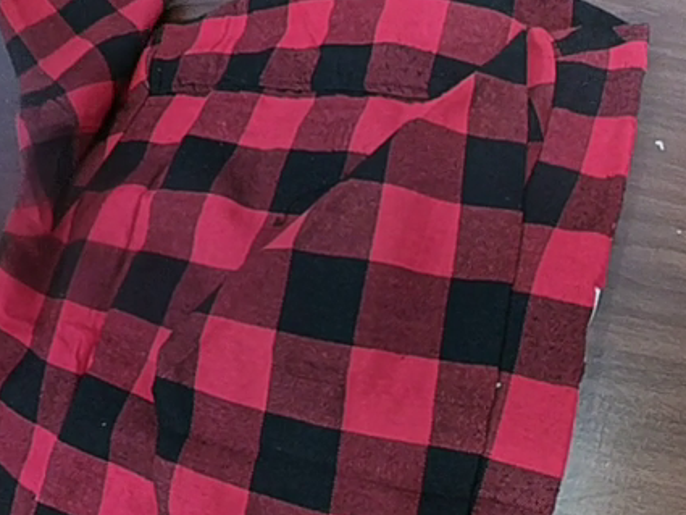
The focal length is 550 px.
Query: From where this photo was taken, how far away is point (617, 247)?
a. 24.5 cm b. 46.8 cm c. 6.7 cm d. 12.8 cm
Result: a.
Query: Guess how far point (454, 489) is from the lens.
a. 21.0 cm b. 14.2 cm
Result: a.
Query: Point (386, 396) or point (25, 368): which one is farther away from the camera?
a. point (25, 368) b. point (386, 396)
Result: a.
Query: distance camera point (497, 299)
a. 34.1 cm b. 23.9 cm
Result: b.
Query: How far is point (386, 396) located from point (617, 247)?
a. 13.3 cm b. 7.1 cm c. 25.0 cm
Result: a.
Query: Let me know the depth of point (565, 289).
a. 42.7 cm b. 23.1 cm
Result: b.
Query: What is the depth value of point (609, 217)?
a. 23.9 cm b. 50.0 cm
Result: a.
